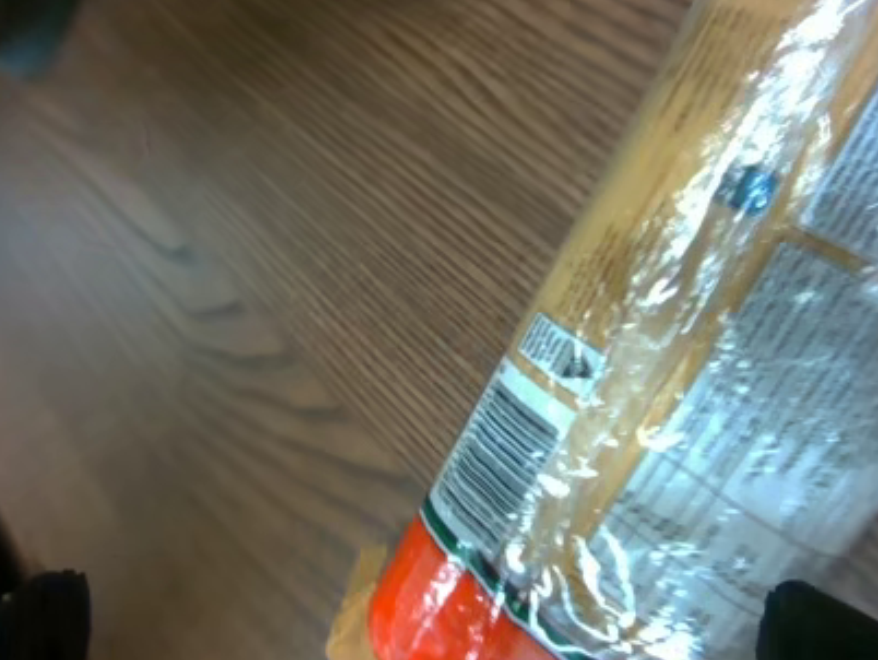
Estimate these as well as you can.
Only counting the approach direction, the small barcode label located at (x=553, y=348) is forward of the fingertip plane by 7 centimetres.
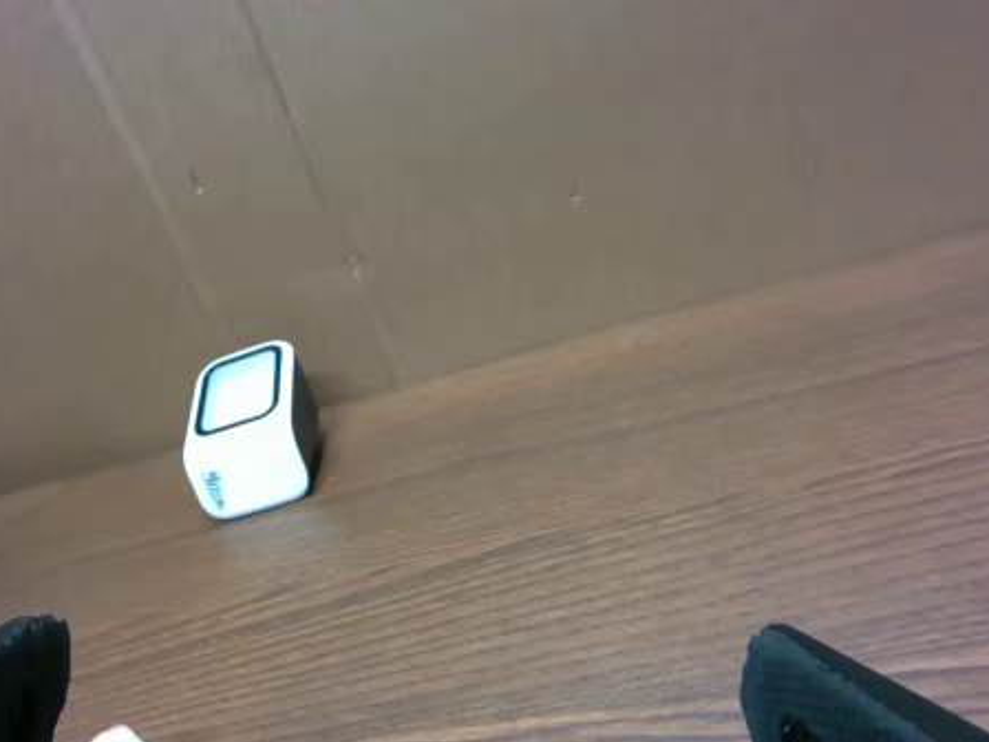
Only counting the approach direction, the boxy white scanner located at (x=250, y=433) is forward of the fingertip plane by 39 centimetres.
